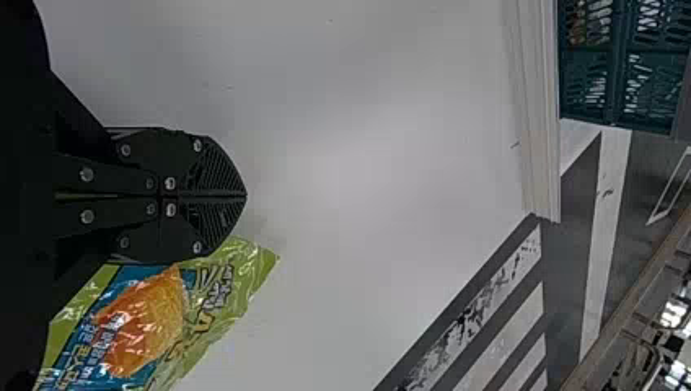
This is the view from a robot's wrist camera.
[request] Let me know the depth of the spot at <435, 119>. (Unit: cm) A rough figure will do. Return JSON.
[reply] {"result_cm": 33}
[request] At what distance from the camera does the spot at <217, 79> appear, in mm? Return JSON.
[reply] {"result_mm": 204}
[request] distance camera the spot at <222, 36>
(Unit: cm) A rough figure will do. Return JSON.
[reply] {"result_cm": 20}
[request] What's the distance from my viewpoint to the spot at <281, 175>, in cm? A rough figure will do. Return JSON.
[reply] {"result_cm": 25}
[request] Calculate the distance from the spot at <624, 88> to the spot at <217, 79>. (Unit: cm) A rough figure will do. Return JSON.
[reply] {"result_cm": 40}
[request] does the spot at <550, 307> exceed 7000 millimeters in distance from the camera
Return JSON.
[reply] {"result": false}
